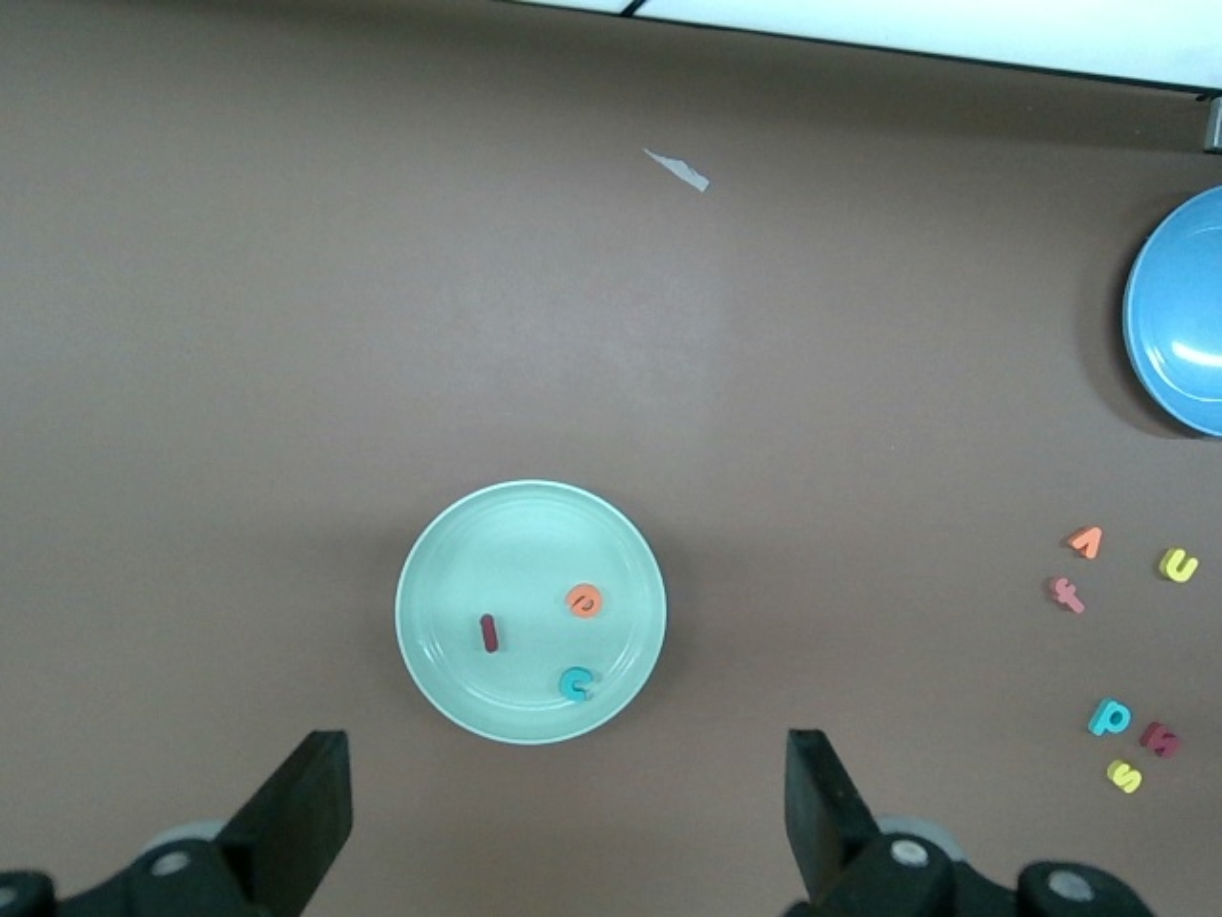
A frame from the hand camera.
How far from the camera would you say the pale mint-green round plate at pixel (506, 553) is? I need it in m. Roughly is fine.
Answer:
around 0.56 m
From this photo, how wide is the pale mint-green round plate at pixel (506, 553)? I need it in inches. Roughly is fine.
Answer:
around 8 in
